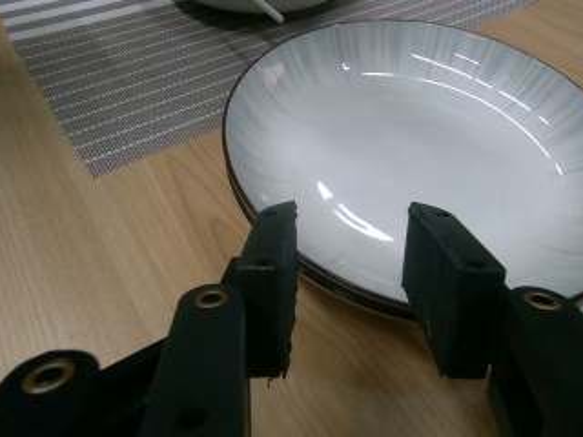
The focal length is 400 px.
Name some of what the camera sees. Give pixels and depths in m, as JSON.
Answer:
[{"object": "plate", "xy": [438, 144], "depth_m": 0.207}]

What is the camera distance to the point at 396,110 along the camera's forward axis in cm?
22.0

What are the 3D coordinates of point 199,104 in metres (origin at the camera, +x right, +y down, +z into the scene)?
(-0.055, -0.068, 0.240)

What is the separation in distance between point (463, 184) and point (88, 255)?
177mm

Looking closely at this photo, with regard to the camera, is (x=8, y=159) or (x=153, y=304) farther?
(x=8, y=159)

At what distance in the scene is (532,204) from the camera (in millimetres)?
180

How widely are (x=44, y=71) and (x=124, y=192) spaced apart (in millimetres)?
123

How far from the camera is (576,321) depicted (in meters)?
0.060

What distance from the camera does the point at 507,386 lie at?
6.6 cm

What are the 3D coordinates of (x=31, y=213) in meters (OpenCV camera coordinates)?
(-0.120, -0.002, 0.189)

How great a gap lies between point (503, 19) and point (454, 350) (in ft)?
1.147

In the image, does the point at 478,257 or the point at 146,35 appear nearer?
the point at 478,257

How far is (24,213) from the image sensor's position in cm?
18.9

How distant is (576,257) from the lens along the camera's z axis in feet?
0.480

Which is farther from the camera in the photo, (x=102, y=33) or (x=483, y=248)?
(x=102, y=33)

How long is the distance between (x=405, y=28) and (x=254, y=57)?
10.4 centimetres

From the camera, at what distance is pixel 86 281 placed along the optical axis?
168 mm

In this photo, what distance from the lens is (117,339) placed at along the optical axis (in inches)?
6.04
